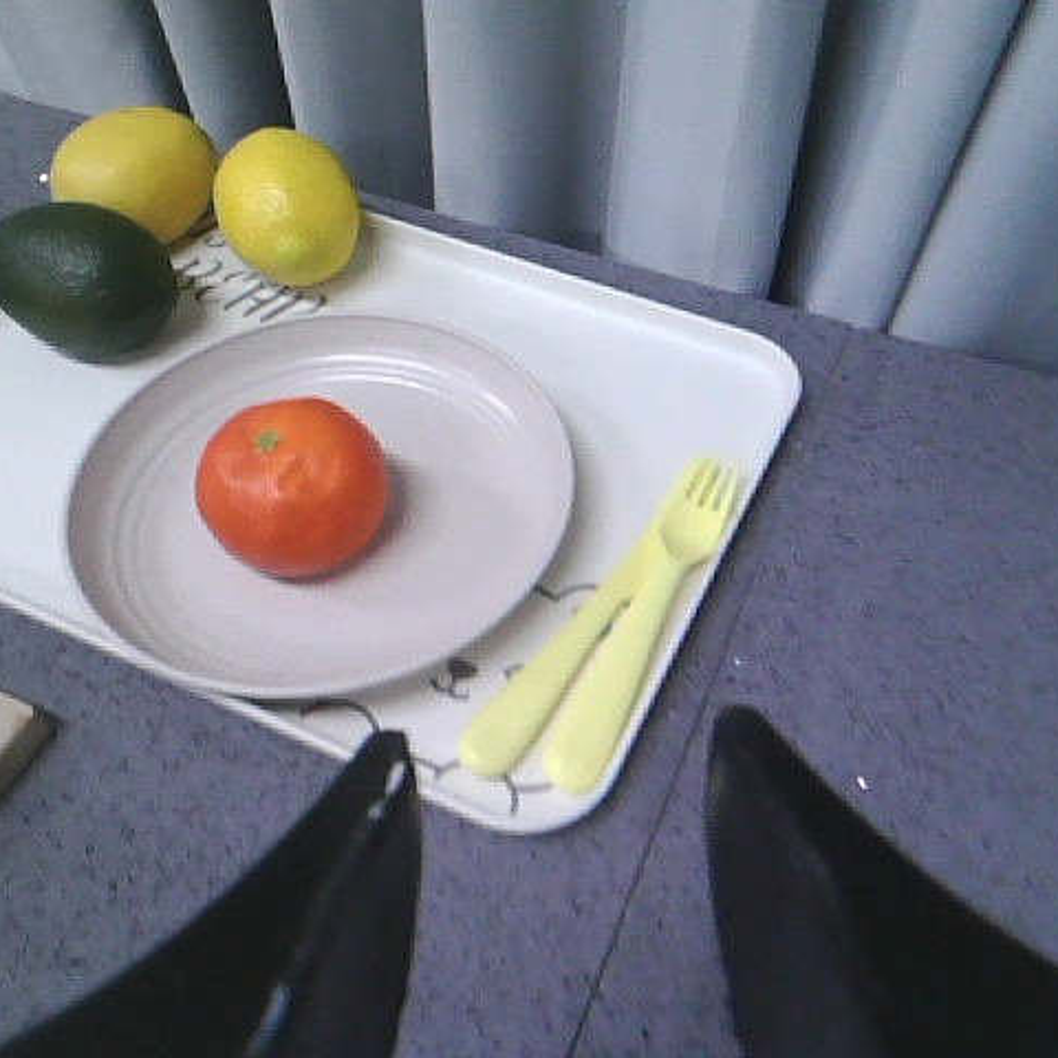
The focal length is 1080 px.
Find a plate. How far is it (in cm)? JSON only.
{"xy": [474, 439], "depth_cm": 49.1}
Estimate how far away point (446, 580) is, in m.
0.439
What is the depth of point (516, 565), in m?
0.443
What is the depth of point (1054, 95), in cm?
39.0
